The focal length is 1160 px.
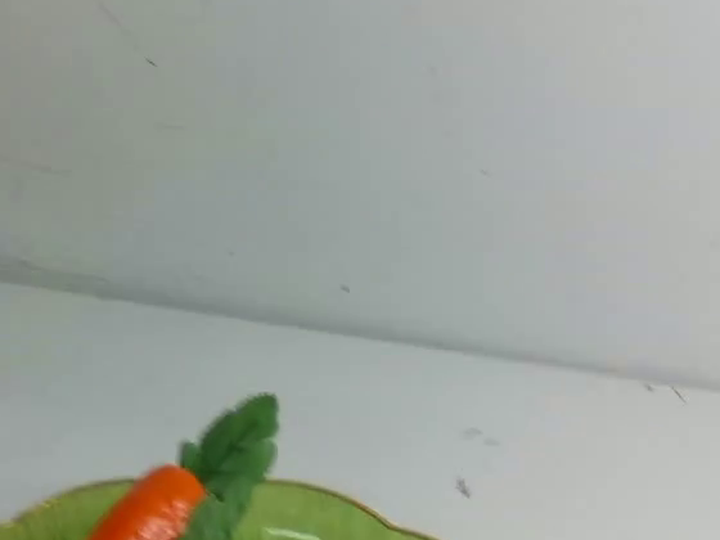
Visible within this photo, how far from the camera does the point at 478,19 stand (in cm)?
60.9

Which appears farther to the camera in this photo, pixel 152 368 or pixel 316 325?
pixel 316 325

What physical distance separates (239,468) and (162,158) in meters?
0.275

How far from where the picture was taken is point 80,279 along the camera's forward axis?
696mm

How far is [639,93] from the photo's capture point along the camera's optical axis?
61.4 cm

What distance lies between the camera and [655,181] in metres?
0.632

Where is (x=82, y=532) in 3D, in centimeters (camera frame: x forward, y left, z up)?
(41.8, 10.2, -9.7)

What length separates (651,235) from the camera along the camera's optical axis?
2.113ft

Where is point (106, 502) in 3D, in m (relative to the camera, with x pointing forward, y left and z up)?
(0.436, 0.097, -0.089)

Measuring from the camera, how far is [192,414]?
0.521 metres

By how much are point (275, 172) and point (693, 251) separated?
231mm

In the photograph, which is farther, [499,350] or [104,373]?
[499,350]

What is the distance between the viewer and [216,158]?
65.8 cm

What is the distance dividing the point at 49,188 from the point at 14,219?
0.104ft

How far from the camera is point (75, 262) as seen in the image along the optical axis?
2.279ft

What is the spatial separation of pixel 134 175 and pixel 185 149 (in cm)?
3.5

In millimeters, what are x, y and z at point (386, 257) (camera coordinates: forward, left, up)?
(669, -15, 7)

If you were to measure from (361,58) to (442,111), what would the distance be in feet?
0.167

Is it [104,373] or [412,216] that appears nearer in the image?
[104,373]

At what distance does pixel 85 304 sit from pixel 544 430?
25.7 cm

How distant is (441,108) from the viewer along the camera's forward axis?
631 millimetres
